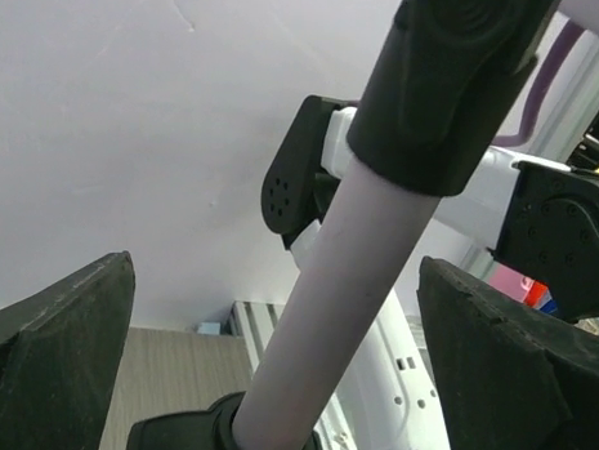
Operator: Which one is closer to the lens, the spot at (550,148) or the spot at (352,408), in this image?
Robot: spot at (352,408)
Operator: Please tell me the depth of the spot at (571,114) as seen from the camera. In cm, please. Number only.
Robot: 63.2
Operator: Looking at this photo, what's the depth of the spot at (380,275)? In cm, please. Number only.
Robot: 11.1
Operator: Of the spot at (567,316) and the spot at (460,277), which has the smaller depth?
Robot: spot at (460,277)
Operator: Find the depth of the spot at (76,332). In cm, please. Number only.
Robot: 10.5
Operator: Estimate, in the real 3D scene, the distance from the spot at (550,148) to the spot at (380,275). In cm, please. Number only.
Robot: 61.8
